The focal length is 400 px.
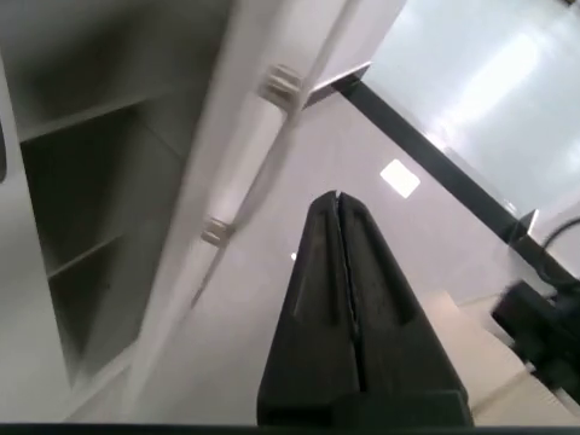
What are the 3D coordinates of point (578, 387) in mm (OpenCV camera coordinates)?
(228, 134, 296)

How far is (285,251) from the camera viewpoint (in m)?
0.96

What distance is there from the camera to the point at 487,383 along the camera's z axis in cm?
25.9

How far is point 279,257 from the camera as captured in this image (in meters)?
0.95

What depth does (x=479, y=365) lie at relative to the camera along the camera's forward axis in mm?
266

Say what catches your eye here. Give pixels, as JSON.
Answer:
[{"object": "shelves", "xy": [79, 115]}]

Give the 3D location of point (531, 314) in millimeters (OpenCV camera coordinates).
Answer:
(204, 83, 321)

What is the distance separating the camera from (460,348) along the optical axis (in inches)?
10.79

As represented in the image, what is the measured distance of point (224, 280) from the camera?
913 millimetres

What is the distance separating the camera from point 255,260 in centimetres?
92.3

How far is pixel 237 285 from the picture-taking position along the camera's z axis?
2.991 ft
